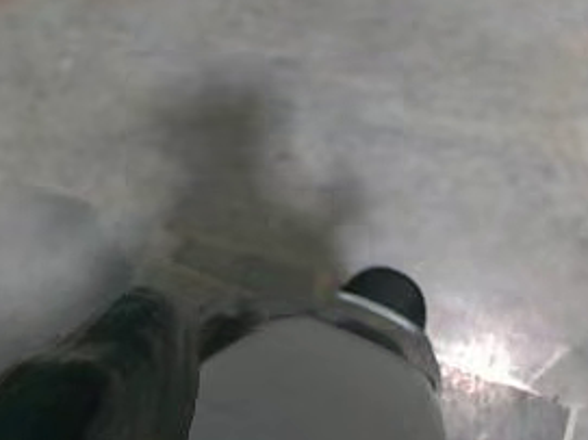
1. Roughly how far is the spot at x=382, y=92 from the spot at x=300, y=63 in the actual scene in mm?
~61 millimeters
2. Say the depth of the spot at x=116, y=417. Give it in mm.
~75 millimeters
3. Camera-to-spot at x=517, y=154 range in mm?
~613 millimeters
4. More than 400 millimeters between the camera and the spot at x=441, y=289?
Yes
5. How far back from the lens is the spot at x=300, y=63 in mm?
~630 millimeters
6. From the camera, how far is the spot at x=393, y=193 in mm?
~620 millimeters
